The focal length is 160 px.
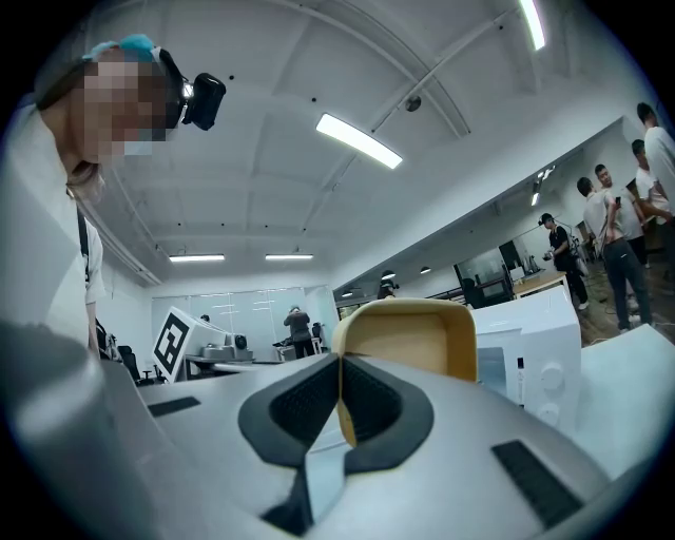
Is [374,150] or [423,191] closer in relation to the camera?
[374,150]

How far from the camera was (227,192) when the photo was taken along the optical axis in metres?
2.54

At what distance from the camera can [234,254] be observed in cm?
423.0

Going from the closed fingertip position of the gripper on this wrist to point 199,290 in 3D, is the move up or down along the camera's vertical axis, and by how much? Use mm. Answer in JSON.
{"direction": "down", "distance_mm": 429}

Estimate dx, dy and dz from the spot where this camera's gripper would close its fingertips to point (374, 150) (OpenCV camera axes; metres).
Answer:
(0.412, -1.491, 1.475)

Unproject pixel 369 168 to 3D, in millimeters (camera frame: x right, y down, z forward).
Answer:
(580, -2076, 2810)

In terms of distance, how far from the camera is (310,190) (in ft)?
10.24

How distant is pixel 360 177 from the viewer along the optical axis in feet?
9.91

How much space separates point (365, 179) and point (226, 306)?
461.1 cm

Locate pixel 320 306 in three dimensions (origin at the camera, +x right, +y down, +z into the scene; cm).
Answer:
(-68.8, 114.6, 529.5)

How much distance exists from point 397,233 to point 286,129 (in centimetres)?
282.0

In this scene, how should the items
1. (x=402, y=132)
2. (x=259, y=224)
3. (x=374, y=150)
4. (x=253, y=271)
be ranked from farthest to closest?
(x=253, y=271), (x=259, y=224), (x=402, y=132), (x=374, y=150)

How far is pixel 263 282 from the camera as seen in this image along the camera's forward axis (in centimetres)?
437.7

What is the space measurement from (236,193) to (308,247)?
9.040 ft

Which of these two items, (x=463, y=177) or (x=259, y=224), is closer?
(x=463, y=177)

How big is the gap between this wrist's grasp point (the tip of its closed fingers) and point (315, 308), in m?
5.26

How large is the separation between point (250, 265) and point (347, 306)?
144.00 inches

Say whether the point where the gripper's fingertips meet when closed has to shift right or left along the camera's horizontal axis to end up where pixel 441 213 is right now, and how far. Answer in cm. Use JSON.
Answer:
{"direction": "right", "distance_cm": 181.0}

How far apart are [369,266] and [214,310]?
4235mm

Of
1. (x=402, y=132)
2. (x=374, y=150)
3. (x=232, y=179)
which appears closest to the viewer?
(x=374, y=150)

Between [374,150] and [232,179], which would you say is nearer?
[374,150]

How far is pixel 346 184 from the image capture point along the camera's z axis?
10.234 feet

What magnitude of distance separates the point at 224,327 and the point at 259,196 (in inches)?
130.04

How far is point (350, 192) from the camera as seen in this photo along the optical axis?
3371 mm

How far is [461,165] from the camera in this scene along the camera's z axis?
2023 millimetres

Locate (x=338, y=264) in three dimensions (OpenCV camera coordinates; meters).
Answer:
(-0.079, -0.275, 5.224)

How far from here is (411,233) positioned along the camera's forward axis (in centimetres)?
300.8
